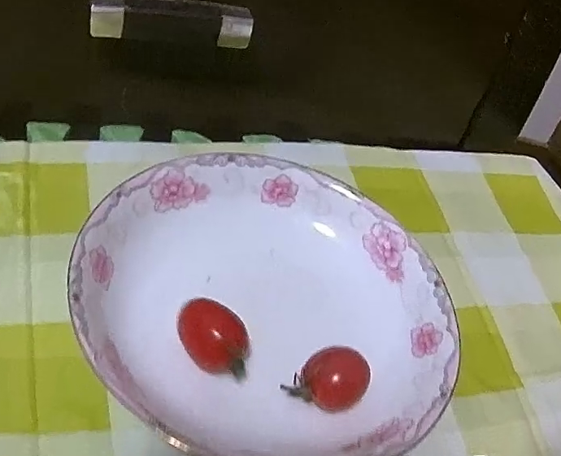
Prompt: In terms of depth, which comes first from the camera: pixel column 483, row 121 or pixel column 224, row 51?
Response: pixel column 224, row 51

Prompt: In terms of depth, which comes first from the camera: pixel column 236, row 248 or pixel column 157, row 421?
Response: pixel column 157, row 421

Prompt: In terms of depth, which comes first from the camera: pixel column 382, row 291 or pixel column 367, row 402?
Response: pixel column 367, row 402

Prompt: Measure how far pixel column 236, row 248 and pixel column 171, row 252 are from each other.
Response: about 1.4 inches

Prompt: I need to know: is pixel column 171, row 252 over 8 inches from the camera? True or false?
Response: true

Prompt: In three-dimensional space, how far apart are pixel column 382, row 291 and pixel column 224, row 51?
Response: about 6.5 inches

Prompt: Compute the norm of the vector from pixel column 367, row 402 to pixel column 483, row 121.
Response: about 9.9 inches

